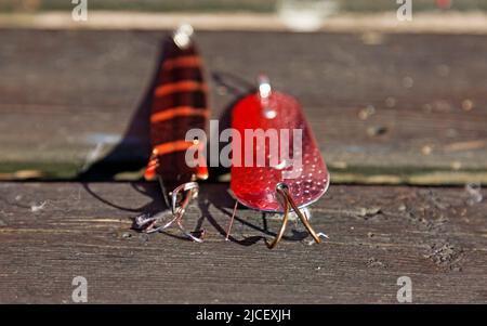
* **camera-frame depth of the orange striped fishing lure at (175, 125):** 28.3 cm
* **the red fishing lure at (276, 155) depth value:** 26.3 cm
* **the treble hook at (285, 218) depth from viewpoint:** 23.6 cm
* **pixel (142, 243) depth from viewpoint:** 24.4 cm
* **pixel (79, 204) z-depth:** 25.8 cm
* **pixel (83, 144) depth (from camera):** 28.3 cm
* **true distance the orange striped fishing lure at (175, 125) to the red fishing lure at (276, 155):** 3.8 cm
